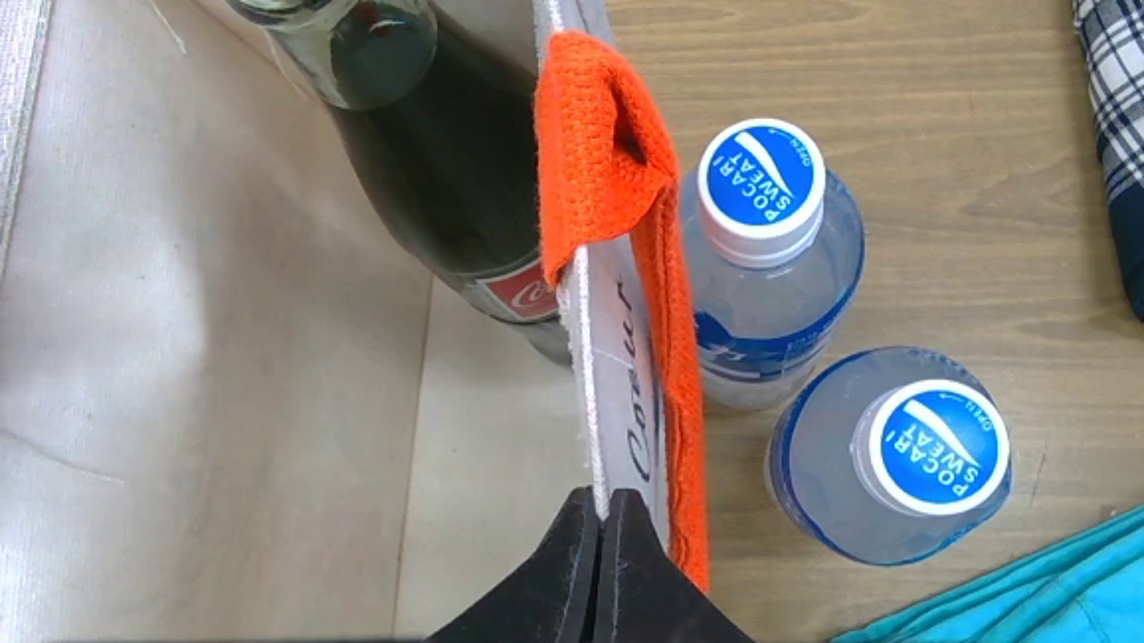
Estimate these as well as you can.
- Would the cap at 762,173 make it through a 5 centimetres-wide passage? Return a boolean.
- true
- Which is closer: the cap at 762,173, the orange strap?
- the orange strap
